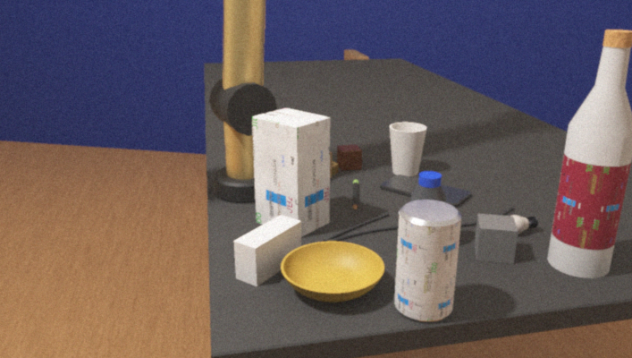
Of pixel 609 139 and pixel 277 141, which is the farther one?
pixel 277 141

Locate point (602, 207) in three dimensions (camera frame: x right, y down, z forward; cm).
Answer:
(34.6, 3.4, 65.7)

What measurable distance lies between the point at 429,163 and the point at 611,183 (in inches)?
18.95

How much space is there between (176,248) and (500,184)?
6.436 feet

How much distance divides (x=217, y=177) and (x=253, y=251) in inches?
11.79

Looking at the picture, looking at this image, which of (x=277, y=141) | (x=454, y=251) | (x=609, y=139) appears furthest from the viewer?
(x=277, y=141)

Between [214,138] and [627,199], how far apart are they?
85.2 cm

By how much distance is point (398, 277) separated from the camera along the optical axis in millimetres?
611

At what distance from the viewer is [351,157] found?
1060 mm

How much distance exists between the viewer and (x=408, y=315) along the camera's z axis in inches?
23.92

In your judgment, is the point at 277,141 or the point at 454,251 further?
the point at 277,141

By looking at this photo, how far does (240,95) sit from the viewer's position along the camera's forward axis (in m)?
0.860

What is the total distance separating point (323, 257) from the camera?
2.348ft

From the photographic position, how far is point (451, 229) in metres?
0.568

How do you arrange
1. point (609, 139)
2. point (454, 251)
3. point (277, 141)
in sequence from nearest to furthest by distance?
point (454, 251) < point (609, 139) < point (277, 141)

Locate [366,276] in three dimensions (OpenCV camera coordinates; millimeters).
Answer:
(63, 120, 681)

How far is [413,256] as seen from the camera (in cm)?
58.1

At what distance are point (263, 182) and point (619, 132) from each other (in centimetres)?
47.2

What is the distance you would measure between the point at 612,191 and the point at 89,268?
2.307 meters

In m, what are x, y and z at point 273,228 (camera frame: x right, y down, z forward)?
(-0.054, 0.064, 0.710)

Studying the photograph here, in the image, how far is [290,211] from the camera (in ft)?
2.599

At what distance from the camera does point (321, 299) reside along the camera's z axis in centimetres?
62.1
